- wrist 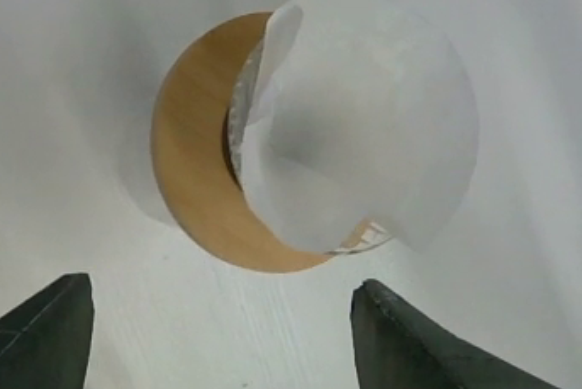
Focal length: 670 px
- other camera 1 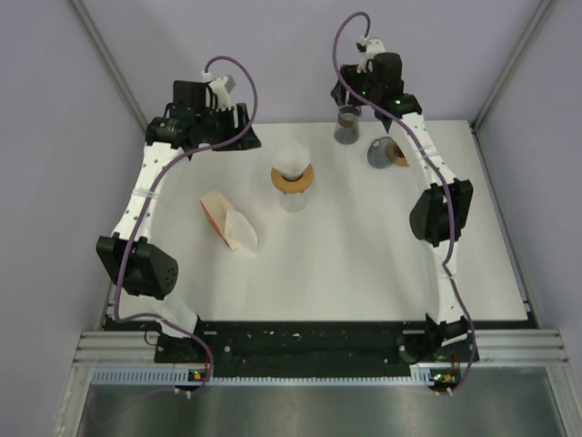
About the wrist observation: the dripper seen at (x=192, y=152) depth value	11 inches
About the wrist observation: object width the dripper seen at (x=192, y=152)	4 inches
